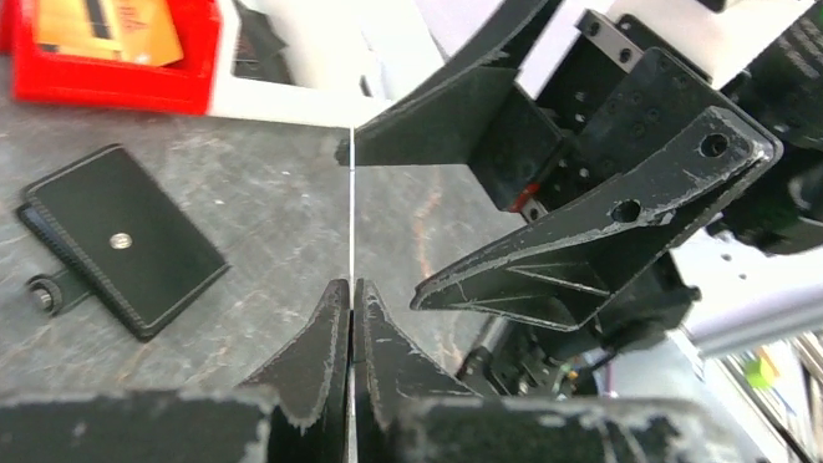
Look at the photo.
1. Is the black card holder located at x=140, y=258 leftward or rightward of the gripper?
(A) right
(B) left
(B) left
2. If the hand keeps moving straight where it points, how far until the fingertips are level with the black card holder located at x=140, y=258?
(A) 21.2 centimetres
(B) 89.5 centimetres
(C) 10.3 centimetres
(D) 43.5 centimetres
(C) 10.3 centimetres
